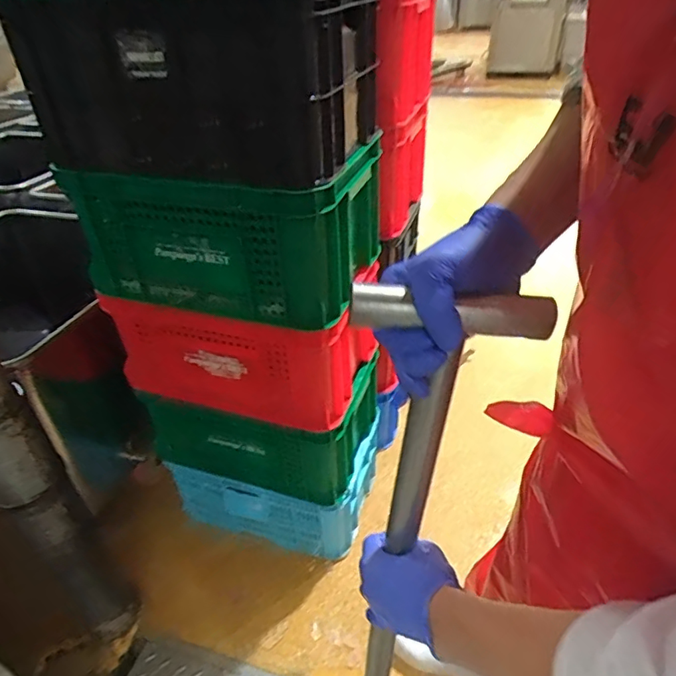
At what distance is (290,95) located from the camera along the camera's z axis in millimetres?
680

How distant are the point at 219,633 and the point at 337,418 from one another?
63.8 centimetres

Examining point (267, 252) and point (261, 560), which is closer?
point (267, 252)

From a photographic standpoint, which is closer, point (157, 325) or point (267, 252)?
point (267, 252)

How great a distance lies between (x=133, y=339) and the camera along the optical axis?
107.1 cm

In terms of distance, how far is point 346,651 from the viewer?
45.58 inches

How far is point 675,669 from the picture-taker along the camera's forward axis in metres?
0.259

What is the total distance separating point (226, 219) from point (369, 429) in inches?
29.83

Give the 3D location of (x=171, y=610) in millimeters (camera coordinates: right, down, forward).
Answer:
(-411, 674, 1248)

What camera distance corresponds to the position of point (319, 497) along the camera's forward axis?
1174mm

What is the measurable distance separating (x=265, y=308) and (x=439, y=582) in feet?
1.761

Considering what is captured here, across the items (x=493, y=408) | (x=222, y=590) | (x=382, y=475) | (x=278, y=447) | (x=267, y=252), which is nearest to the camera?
(x=493, y=408)

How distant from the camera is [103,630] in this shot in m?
1.178

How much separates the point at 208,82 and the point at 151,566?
3.876 feet

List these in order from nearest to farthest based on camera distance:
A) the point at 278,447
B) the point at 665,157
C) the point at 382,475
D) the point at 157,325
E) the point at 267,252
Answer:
the point at 665,157 → the point at 267,252 → the point at 157,325 → the point at 278,447 → the point at 382,475

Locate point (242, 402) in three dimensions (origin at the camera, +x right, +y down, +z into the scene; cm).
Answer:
(-20.6, 13.9, 108.5)

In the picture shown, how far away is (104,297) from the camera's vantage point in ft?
3.294

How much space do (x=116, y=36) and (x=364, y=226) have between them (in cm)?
48.7

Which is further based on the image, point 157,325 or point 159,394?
point 159,394

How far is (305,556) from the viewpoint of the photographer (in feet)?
4.435

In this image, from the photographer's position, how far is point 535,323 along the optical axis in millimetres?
376

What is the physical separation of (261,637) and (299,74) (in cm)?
118.0

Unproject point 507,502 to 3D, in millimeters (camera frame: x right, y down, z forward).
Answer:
(474, 461, 1415)
